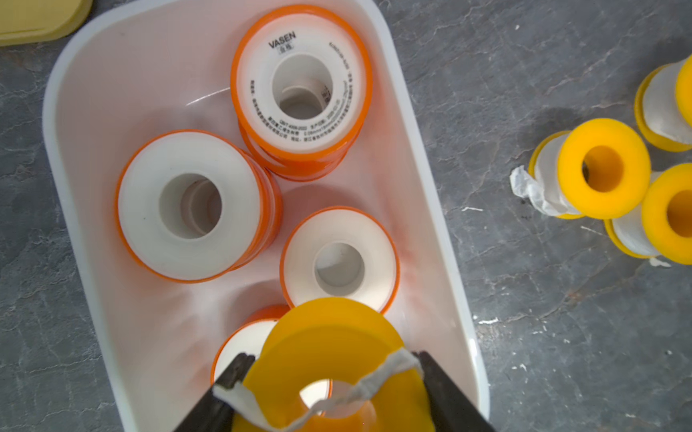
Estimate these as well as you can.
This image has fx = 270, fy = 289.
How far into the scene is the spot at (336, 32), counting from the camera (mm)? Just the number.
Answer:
131
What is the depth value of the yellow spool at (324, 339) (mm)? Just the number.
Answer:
75
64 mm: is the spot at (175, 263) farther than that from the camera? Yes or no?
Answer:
Yes
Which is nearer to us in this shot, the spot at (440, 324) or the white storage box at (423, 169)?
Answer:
white storage box at (423, 169)
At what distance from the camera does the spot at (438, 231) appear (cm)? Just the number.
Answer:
12.4
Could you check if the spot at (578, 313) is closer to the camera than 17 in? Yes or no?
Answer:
Yes
